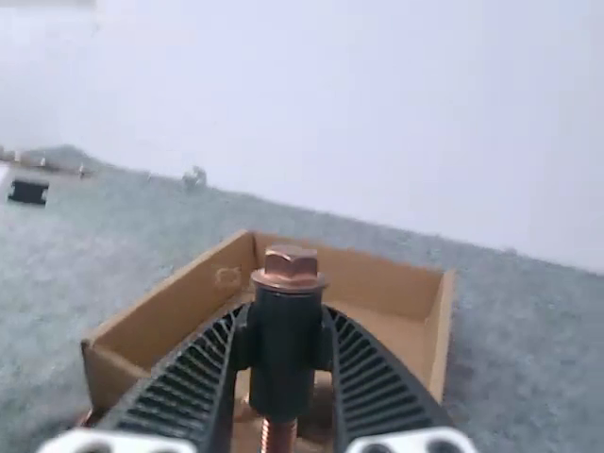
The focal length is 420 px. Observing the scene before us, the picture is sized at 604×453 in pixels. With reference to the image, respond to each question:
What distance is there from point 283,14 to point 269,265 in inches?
15.12

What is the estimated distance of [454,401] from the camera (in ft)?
0.731

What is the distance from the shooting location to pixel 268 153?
0.481m

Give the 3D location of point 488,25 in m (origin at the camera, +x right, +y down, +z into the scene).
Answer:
(0.147, -0.168, 0.355)

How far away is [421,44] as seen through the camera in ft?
1.249

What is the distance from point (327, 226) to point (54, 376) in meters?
0.270

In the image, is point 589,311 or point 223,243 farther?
point 589,311

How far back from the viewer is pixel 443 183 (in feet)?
1.342

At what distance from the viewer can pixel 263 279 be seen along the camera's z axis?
0.360ft

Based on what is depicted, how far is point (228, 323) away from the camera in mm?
110

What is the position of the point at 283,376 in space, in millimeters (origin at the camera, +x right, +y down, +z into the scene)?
(-7, 39, 111)

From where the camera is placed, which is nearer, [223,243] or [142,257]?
[223,243]

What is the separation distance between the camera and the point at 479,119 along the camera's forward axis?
37.9cm

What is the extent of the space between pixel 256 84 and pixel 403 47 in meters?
0.162

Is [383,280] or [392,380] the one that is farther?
[383,280]

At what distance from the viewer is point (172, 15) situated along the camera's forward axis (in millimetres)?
480

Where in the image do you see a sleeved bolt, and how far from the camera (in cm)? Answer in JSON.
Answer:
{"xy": [290, 265], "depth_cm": 10.7}

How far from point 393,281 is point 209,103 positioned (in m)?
0.327
